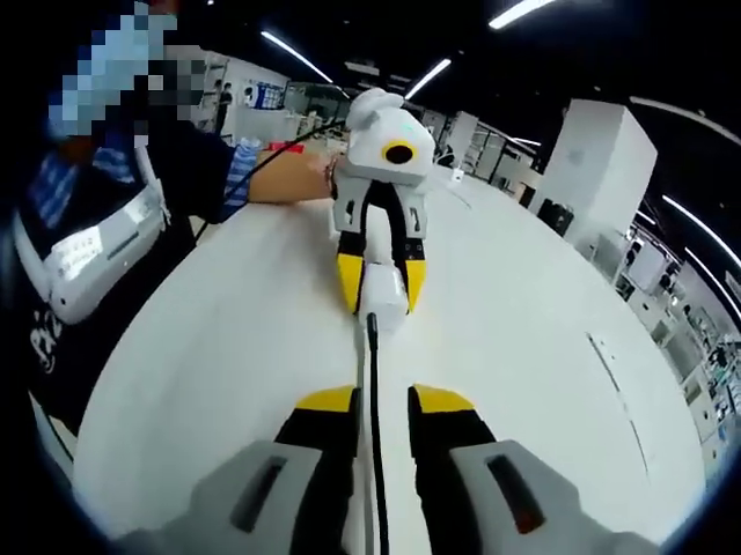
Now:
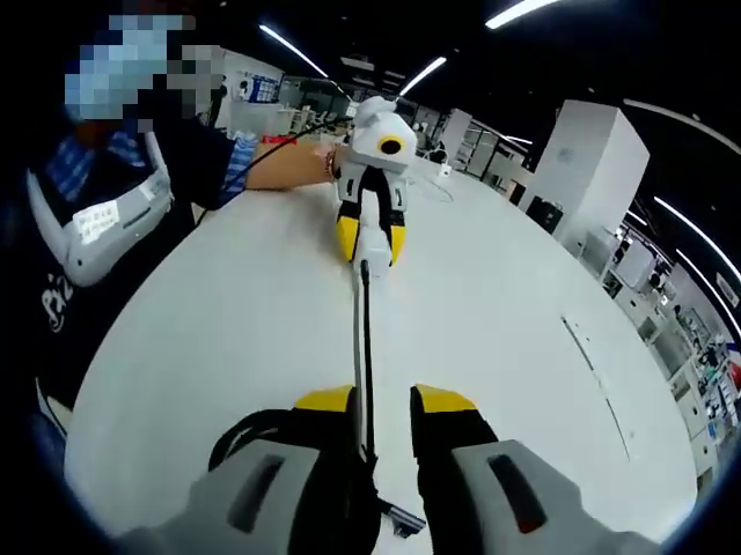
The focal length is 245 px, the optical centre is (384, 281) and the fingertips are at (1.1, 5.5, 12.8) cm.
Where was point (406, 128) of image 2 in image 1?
[419, 129]
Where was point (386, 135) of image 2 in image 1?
[391, 140]
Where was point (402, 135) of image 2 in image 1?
[413, 139]
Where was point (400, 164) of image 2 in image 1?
[413, 176]
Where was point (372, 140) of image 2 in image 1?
[373, 147]
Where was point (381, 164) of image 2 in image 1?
[389, 177]
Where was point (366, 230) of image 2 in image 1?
[374, 268]
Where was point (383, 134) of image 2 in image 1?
[388, 138]
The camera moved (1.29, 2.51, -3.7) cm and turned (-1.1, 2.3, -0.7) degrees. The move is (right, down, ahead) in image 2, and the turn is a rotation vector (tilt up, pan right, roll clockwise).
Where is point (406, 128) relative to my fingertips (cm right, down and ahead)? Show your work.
Match in image 1: (419, 129)
Lens distortion: too large to triangulate
Depth ≈ 25.1 cm
Right of the camera ≈ 2.7 cm
Down from the camera ≈ -18.4 cm
From the fingertips = (right, down, depth) - fingertips = (2.7, -18.4, 25.1) - (1.1, 5.5, 12.8) = (1.6, -23.9, 12.3) cm
Between the fingers? no
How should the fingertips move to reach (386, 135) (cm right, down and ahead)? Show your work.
Match in image 1: (391, 140)
Lens distortion: too large to triangulate
Depth ≈ 24.6 cm
Right of the camera ≈ 0.2 cm
Down from the camera ≈ -16.9 cm
From the fingertips = (right, down, depth) - fingertips = (0.2, -16.9, 24.6) - (1.1, 5.5, 12.8) = (-0.9, -22.4, 11.8) cm
Between the fingers? no
